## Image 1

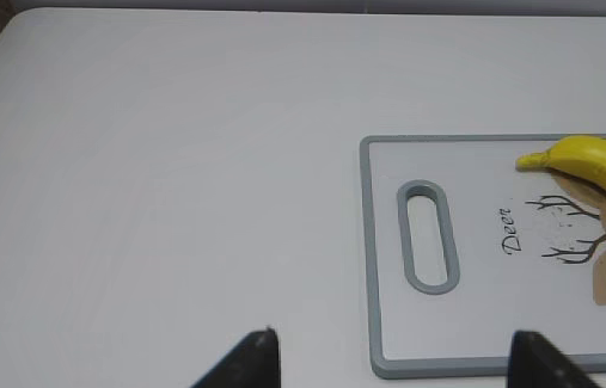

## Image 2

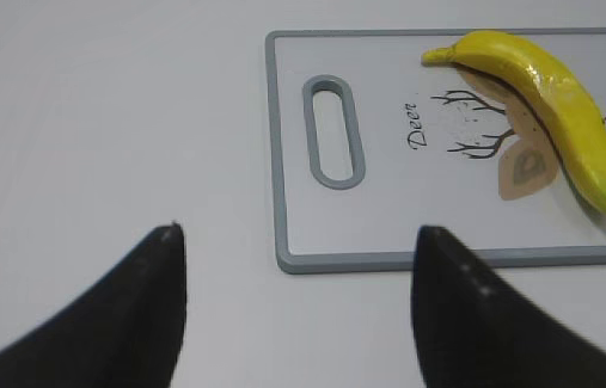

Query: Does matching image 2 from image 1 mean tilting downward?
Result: Yes.
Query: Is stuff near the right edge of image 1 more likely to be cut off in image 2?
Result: No.
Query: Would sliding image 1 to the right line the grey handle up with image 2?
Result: No.
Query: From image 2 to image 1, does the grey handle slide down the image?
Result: Yes.
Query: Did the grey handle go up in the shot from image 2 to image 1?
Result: No.
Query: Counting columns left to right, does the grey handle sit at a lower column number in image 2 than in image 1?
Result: Yes.
